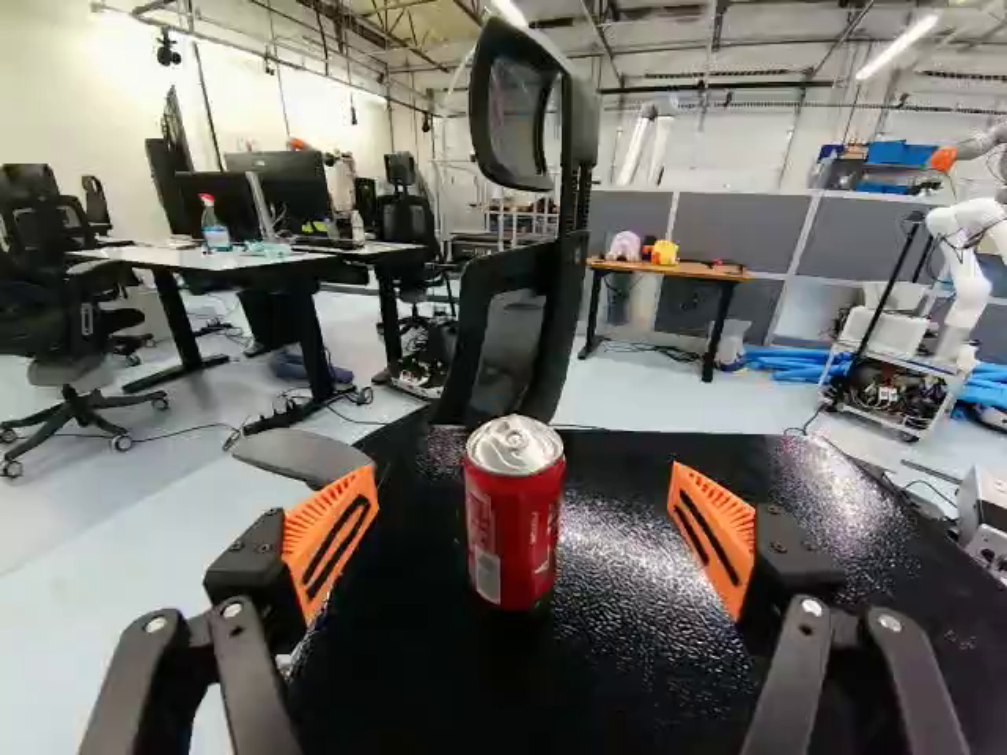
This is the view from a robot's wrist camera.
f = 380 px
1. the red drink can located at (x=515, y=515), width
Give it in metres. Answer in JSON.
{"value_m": 0.051}
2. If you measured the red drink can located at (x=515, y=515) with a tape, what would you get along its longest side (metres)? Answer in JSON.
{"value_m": 0.119}
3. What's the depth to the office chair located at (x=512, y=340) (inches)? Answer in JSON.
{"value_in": 20.6}
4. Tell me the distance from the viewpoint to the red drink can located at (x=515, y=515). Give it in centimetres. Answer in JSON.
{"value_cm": 19.2}
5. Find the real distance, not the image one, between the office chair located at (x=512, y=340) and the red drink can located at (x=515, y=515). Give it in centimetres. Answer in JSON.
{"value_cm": 35.9}
